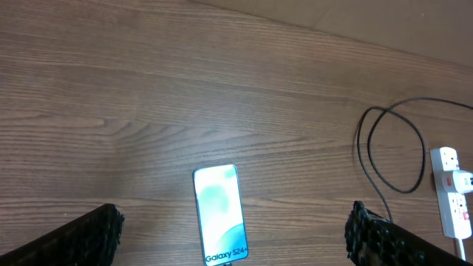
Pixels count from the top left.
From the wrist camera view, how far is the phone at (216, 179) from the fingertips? 32.3 cm
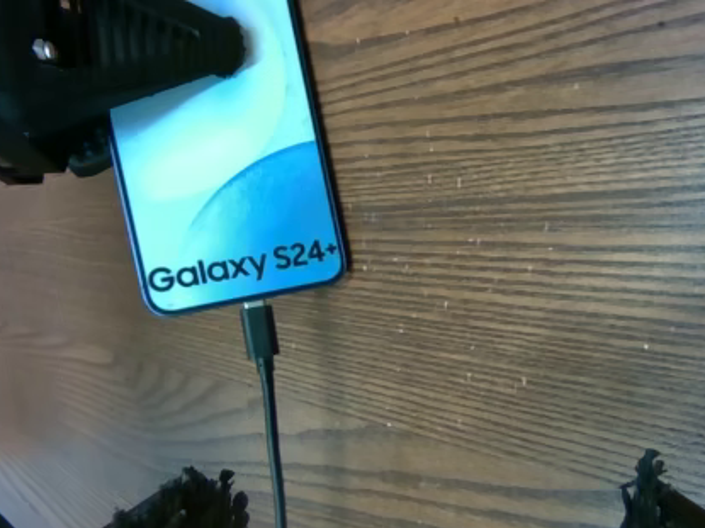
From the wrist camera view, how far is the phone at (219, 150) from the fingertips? 18.2 cm
